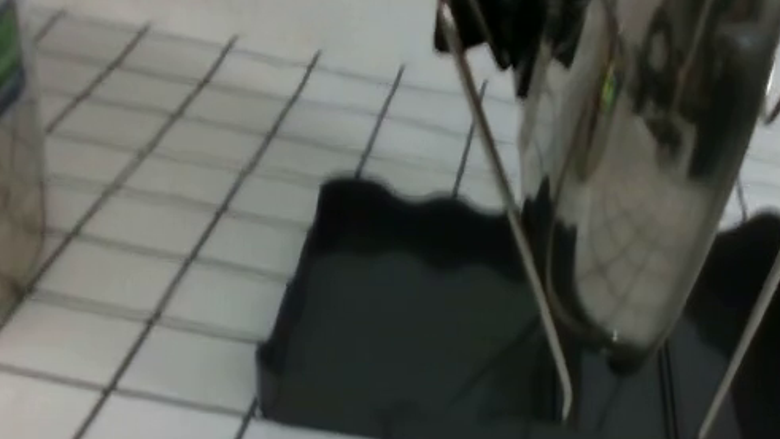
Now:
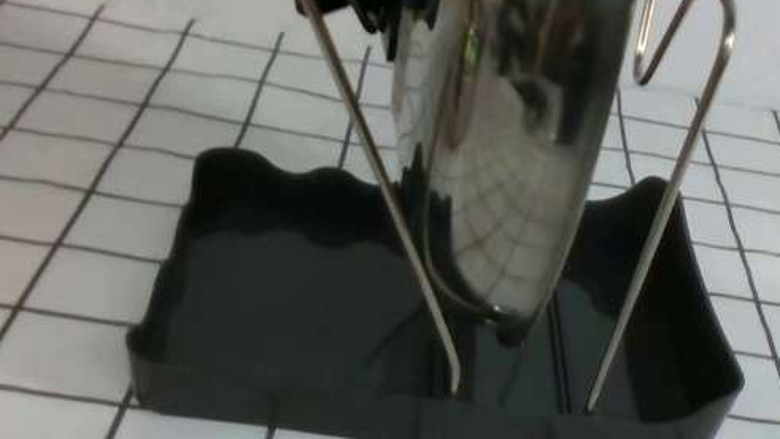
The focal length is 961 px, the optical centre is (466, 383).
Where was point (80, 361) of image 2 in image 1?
[209, 371]
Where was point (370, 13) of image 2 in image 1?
[505, 51]
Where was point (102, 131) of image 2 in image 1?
[233, 155]
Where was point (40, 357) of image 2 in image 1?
[173, 365]
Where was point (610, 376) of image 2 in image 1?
[719, 406]
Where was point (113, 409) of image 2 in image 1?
[238, 418]
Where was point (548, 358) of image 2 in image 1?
[656, 386]
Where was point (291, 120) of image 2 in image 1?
[408, 148]
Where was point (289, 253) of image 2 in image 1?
[405, 276]
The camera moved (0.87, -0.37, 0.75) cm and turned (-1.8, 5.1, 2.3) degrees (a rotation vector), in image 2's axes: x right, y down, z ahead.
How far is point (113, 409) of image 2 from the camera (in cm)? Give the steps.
In image 1: (238, 418)
Lens distortion: small
With the camera's turn undone = (238, 418) rotated by (1.8, -5.1, -2.3) degrees = (147, 399)
Parallax in x = 147 - 113 = 34 px
Pixels from centre = 147 - 466 = -319 px
Depth = (focal length · move right - pixels from centre · move ahead) / parallax = (961 · 0.87 - (-319) · 0.75) / 34 = (836.07 - (-239.25)) / 34 = 1075.32 / 34 = 31.6 cm
